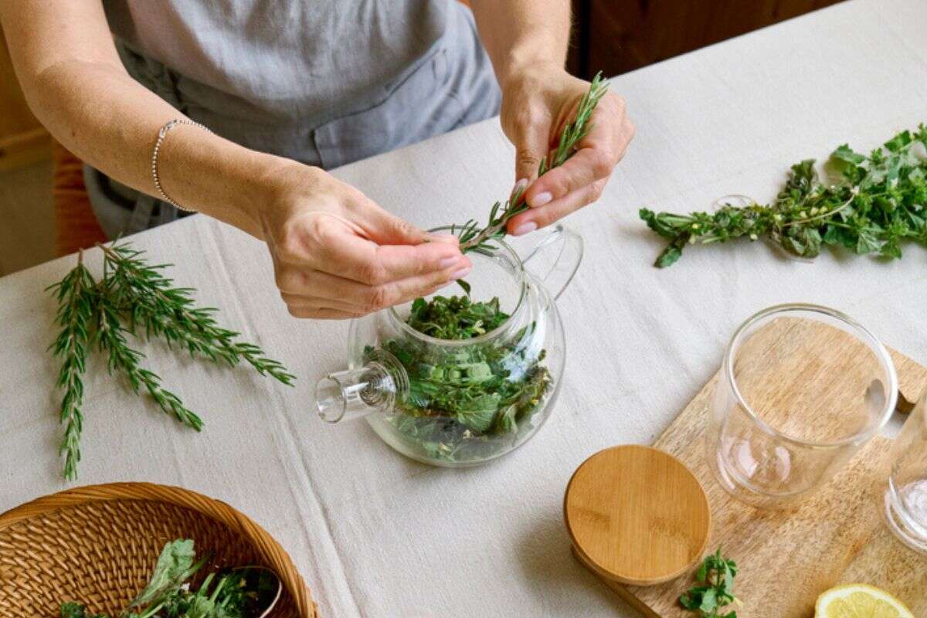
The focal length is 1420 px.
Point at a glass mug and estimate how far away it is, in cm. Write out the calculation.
Pixel: (796, 402)
Opposite edges: (731, 493), (853, 320)
Span in the image = sqrt((853 - 731)^2 + (493 - 320)^2) = 212 px
Actual span ≈ 12.3 cm
Distance from the camera = focal length * actual span / span in the image = 1420 * 12.3 / 212 = 82.4 cm
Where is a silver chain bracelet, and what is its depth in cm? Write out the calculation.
Pixel: (157, 150)
Opposite edges: (162, 198), (174, 119)
Span in the image = sqrt((174 - 162)^2 + (198 - 119)^2) = 80 px
Actual span ≈ 4.8 cm
Distance from the camera = focal length * actual span / span in the image = 1420 * 4.8 / 80 = 85.2 cm
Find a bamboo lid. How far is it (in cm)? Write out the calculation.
Pixel: (636, 515)
Opposite edges: (571, 478), (703, 554)
Span in the image = sqrt((703 - 571)^2 + (554 - 478)^2) = 152 px
Actual span ≈ 8.5 cm
Distance from the camera = focal length * actual span / span in the image = 1420 * 8.5 / 152 = 79.4 cm
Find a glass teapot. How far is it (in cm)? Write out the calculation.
Pixel: (463, 371)
Opposite edges: (329, 421), (581, 258)
Span in the image = sqrt((581 - 329)^2 + (421 - 258)^2) = 300 px
Actual span ≈ 16.9 cm
Distance from the camera = focal length * actual span / span in the image = 1420 * 16.9 / 300 = 80.0 cm
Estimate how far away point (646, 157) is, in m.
0.97
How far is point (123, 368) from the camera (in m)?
0.88
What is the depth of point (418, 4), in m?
1.00
